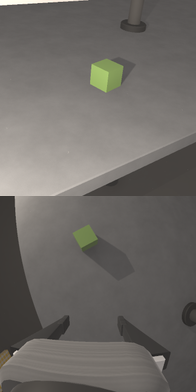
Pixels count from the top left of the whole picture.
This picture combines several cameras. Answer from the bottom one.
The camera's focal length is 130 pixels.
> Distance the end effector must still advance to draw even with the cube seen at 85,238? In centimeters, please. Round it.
16 centimeters
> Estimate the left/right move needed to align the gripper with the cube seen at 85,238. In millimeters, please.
28 millimeters to the left
